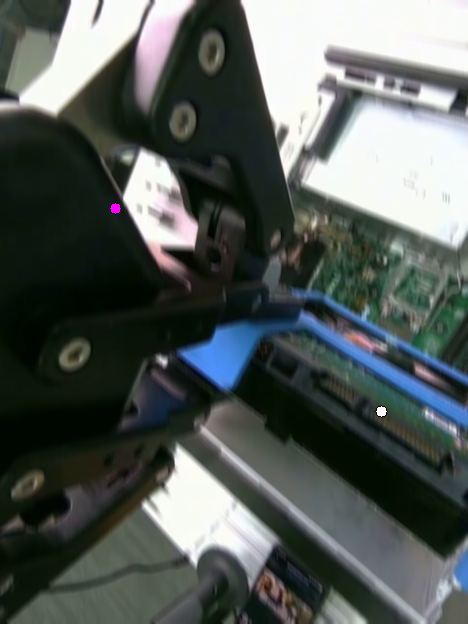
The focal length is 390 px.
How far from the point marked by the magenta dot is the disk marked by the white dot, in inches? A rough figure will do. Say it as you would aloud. Four inches.
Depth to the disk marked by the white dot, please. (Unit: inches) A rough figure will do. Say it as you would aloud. Five inches.
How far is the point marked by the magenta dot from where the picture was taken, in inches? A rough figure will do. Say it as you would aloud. Three inches.
